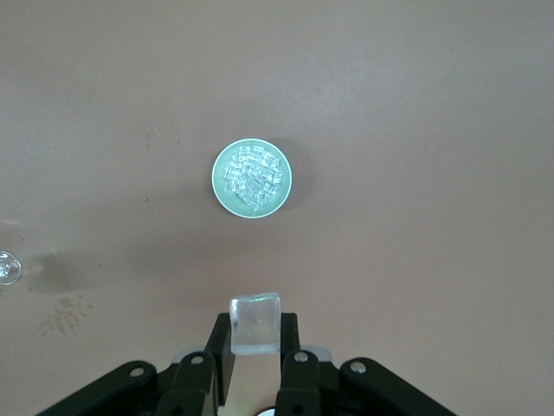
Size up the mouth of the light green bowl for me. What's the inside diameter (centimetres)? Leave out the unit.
12.2
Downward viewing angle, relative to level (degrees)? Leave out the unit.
78
